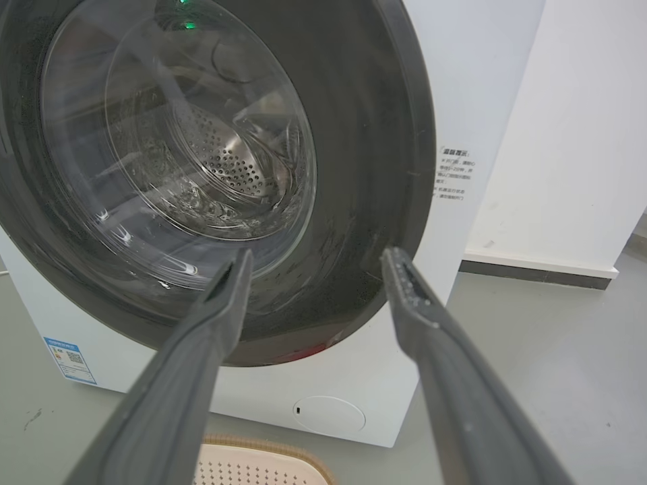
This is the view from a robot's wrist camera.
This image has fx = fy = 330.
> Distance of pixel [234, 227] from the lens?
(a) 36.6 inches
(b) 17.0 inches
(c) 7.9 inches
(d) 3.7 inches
b
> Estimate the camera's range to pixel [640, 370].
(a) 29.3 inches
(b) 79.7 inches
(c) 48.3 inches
a
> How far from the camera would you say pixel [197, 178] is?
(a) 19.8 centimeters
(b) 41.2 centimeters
b
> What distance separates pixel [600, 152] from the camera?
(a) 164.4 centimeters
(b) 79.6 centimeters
b
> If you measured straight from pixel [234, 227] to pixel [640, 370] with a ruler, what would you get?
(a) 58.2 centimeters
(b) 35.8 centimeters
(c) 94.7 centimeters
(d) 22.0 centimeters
c
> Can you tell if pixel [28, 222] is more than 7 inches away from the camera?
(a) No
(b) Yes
b
